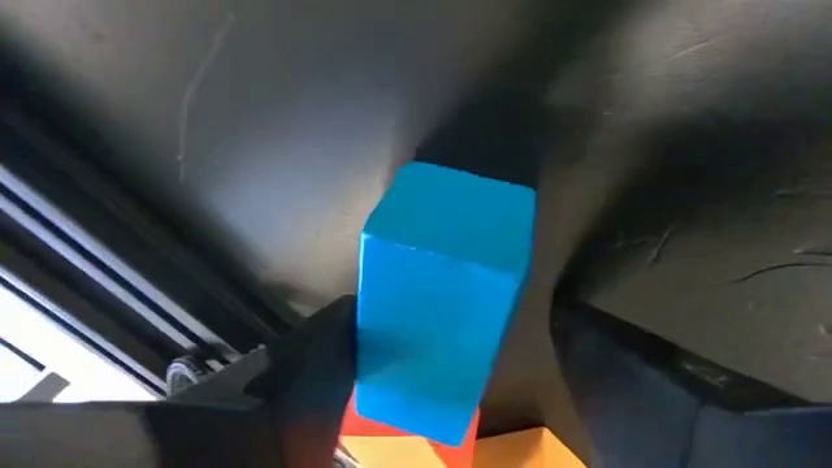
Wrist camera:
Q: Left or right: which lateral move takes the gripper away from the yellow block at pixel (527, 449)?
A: left
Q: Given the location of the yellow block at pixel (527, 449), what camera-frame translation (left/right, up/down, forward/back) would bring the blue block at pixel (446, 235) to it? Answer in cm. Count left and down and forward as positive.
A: -3.0, +6.8, +6.4
